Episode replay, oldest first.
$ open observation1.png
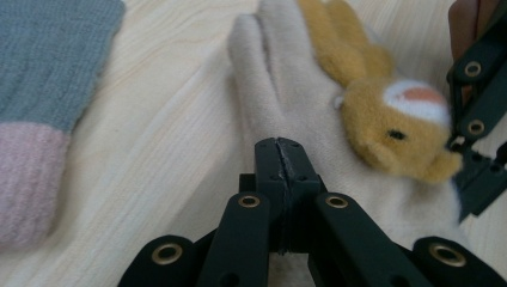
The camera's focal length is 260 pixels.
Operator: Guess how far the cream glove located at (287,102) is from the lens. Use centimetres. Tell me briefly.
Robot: 10cm, roughly.
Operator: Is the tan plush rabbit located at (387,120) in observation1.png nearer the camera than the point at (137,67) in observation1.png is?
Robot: yes
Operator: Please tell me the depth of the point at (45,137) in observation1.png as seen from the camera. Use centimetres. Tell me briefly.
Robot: Roughly 11cm from the viewpoint.
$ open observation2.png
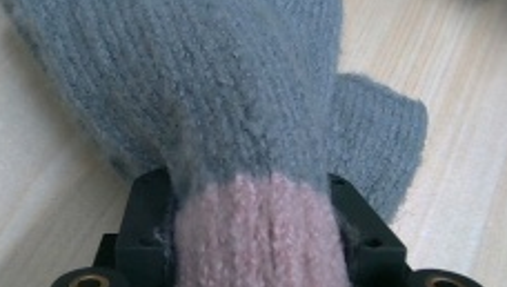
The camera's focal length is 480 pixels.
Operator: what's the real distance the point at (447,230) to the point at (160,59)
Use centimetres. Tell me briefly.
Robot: Somewhere around 11cm.
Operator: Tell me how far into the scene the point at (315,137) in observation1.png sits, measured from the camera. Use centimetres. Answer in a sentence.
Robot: Its depth is about 9cm.
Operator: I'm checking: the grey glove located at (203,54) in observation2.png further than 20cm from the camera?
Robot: no
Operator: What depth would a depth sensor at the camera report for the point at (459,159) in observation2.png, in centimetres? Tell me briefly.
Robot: Roughly 18cm from the viewpoint.
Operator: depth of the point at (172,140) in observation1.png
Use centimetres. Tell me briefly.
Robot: Approximately 13cm.
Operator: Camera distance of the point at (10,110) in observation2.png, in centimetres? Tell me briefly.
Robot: Approximately 13cm.
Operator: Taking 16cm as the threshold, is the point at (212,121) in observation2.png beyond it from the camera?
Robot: no
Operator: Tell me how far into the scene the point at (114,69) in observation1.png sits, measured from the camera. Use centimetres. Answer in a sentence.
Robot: The point at (114,69) in observation1.png sits about 15cm away.
